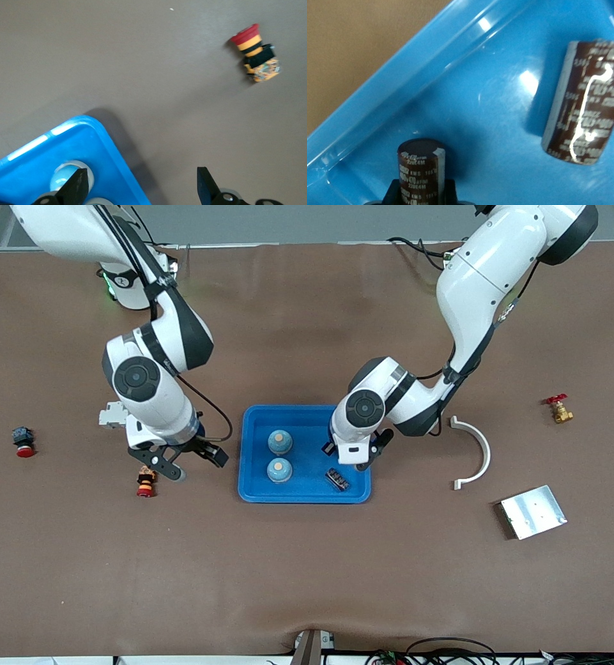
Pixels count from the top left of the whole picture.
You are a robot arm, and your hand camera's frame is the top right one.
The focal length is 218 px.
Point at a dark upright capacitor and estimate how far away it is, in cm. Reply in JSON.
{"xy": [419, 179], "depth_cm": 12.7}
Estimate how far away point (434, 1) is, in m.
0.12
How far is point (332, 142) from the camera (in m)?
0.12
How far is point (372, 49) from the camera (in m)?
0.14
